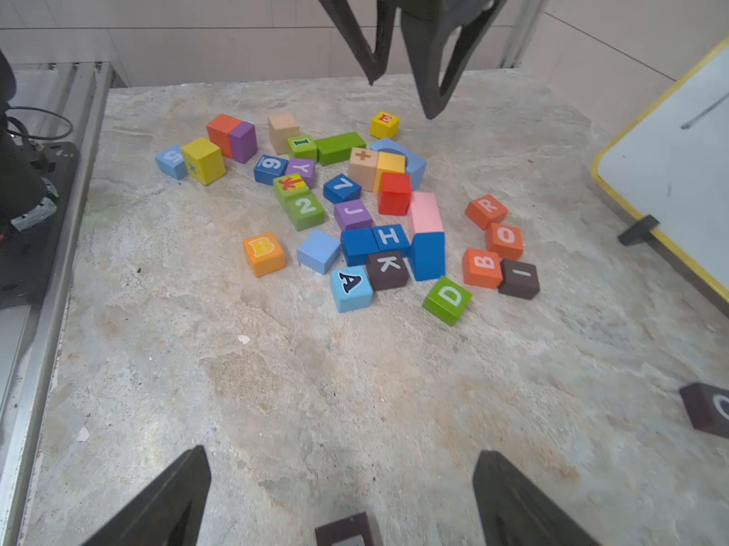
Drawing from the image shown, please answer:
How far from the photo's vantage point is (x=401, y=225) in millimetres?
337

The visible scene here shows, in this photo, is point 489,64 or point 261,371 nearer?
point 261,371

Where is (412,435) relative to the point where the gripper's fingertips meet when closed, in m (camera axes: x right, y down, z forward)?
(0.040, 0.051, 0.120)

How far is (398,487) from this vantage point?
19.1 cm

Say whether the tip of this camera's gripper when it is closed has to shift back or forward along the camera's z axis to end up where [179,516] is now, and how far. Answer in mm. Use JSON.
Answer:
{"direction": "back", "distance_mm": 23}

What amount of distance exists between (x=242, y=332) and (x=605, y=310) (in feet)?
1.088

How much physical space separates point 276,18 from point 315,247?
18.05 inches

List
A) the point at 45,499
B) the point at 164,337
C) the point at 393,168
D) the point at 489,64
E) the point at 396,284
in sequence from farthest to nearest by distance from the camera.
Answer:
the point at 489,64 → the point at 393,168 → the point at 396,284 → the point at 164,337 → the point at 45,499

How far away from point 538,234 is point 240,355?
13.03 inches

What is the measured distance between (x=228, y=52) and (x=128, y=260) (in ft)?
1.427

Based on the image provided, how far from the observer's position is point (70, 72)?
0.452m

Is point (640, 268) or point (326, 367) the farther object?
point (640, 268)

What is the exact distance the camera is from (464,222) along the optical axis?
0.354 meters

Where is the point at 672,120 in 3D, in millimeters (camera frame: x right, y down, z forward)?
(308, -142, 345)

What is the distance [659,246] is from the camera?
36.7cm

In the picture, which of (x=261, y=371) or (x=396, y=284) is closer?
(x=261, y=371)

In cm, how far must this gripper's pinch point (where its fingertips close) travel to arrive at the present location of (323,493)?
11.7

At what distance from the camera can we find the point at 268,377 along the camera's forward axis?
22.1 centimetres

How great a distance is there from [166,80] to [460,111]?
0.505 metres

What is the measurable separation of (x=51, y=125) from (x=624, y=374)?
664 millimetres

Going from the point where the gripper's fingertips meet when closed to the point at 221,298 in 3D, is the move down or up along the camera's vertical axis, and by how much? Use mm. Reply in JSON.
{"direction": "up", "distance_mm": 34}

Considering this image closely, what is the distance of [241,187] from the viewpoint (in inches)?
13.48

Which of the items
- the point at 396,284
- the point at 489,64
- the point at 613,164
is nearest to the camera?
the point at 396,284

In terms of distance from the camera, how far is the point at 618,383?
0.261 metres

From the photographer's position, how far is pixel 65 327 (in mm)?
220

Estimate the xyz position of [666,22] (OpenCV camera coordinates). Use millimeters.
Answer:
(394, -305, 456)

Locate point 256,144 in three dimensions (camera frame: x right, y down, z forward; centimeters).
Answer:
(-13.6, -14.8, 37.9)
